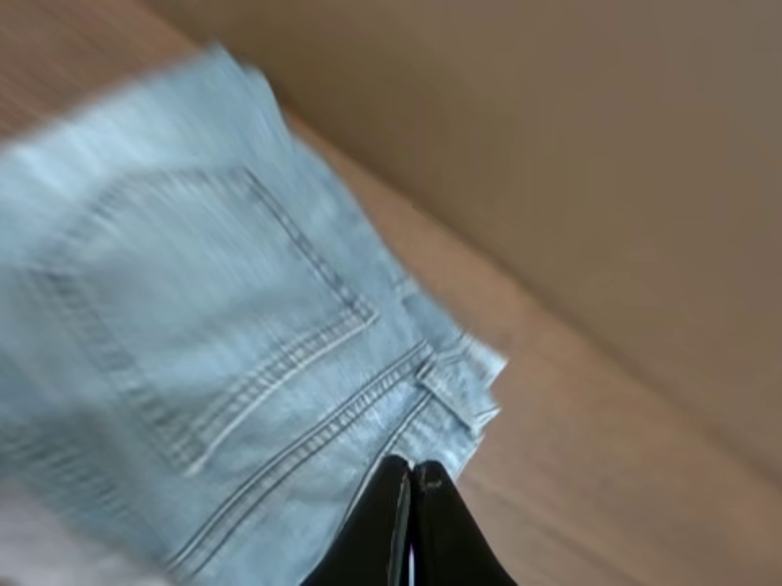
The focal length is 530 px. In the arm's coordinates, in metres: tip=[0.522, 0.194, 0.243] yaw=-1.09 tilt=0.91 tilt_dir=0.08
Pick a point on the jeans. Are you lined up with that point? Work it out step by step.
Jeans: pixel (437, 378)
Spot straight below the gripper: (240, 484)
Gap right in the picture ~ 0.107 m
Gap up in the picture ~ 0.062 m
Picture right, in the arm's axes = (cos(yaw), sin(yaw)) = (cos(-1.09), sin(-1.09)) = (0.462, -0.887)
Picture up, in the arm's axes = (-sin(yaw), cos(yaw)) = (0.887, 0.462)
Move = gap right * picture right + gap up * picture up = 0.107 * (0.462, -0.887) + 0.062 * (0.887, 0.462) = (0.104, -0.066) m
New position = tip + move = (0.522, 0.194) + (0.104, -0.066) = (0.626, 0.128) m
Distance to move = sqrt(0.104**2 + (-0.066)**2) = 0.123 m
Lined up (within 0.02 m)? 0.123 >= 0.02, so no
